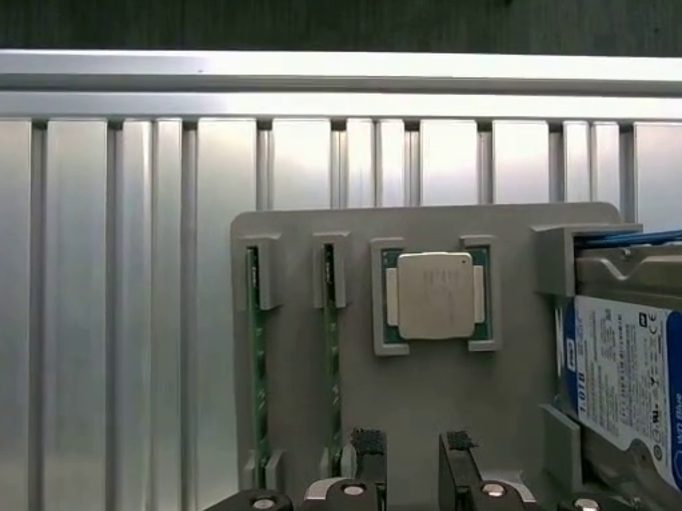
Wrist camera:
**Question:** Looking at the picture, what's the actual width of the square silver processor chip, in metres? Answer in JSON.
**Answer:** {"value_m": 0.037}

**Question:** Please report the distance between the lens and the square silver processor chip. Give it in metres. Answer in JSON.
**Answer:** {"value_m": 0.263}

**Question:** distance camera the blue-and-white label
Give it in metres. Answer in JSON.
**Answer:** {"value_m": 0.201}

